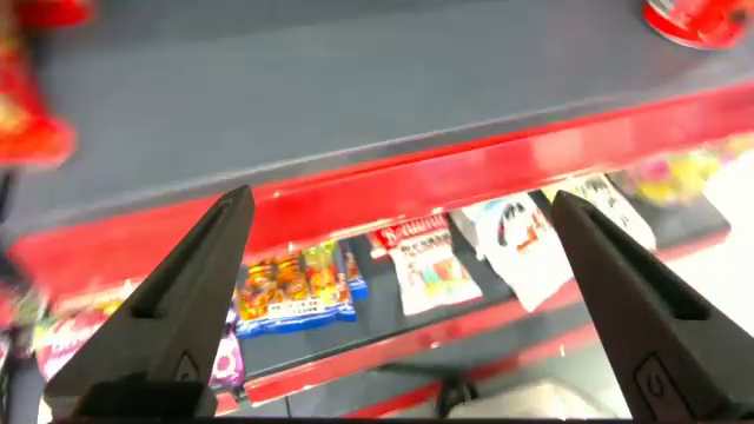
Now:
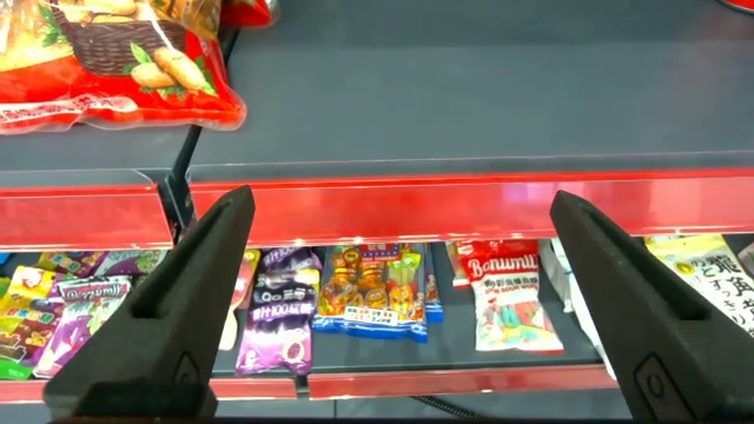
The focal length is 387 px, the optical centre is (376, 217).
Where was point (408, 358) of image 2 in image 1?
[343, 339]
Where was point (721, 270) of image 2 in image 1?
[597, 191]
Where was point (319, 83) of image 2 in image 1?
[162, 89]
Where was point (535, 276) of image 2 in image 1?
[446, 232]
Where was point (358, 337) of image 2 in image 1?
[288, 332]
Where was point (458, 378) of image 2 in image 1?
[394, 345]
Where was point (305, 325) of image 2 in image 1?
[230, 335]
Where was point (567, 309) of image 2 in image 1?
[479, 255]
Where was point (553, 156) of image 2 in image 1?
[423, 133]
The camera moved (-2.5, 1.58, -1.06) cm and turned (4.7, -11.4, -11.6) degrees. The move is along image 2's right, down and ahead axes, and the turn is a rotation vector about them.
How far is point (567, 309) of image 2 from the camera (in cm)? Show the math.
In image 1: (479, 255)
Lens distortion: small
Corrected for the turn = (479, 255) rotated by (-4.7, 11.4, 11.6) degrees = (555, 322)
Shift in y = 322 - 309 = 13 px
Pixels from centre = 322 - 217 = 105 px
Depth = (focal length * move down - pixels from centre * move ahead) / shift = (387 * 1.58 - 105 * (-1.06)) / 13 = (611.46 - (-111.3)) / 13 = 722.76 / 13 = 55.6 cm
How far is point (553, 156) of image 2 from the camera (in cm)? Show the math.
In image 1: (423, 133)
Lens distortion: small
Corrected for the turn = (423, 133) rotated by (-4.7, 11.4, 11.6) degrees = (516, 182)
Shift in x = 516 - 553 = -37 px
Pixels from centre = 516 - 376 = 140 px
Depth = (focal length * move right - pixels from centre * move ahead) / shift = (387 * (-2.5) - 140 * (-1.06)) / (-37) = (-967.5 - (-148.4)) / (-37) = -819.1 / (-37) = 22.1 cm
